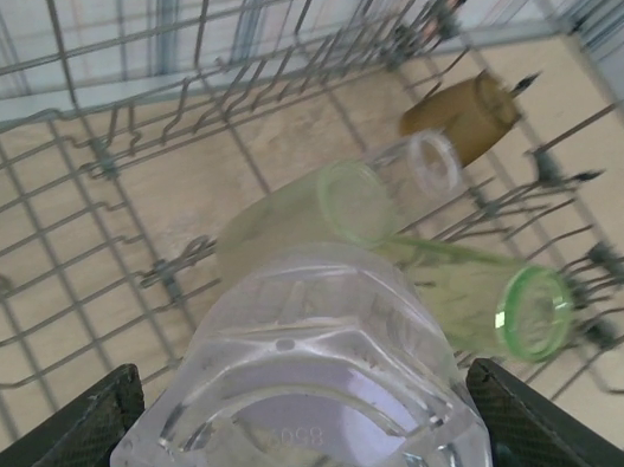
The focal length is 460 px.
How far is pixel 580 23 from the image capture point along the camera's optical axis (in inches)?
27.76

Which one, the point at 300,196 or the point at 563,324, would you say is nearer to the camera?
the point at 300,196

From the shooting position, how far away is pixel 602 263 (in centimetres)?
44.8

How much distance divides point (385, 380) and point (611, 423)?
0.518m

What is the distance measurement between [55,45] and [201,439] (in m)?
0.397

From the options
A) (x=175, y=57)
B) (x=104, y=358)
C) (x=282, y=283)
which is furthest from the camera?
(x=175, y=57)

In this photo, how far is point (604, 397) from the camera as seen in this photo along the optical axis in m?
0.484

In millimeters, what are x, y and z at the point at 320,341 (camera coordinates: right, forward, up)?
(1, 82, -19)

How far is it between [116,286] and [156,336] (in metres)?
0.051

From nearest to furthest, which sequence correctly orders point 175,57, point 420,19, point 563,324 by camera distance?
point 563,324
point 175,57
point 420,19

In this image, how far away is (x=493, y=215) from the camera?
0.490 m

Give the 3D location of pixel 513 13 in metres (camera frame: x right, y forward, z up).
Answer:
(0.278, 0.638, 0.305)

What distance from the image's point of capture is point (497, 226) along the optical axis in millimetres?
509

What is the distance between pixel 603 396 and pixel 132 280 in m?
0.477

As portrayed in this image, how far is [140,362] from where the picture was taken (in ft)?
1.141

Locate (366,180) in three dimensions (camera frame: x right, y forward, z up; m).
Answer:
(0.033, 0.285, 0.033)

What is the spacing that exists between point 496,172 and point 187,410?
52.3 centimetres

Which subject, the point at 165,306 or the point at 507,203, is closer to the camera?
the point at 165,306

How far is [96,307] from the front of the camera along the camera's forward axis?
1.150ft

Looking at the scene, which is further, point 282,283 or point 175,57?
point 175,57

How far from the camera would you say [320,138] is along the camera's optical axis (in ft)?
1.546

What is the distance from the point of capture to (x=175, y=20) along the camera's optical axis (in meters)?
0.400

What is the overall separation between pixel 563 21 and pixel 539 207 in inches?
13.99
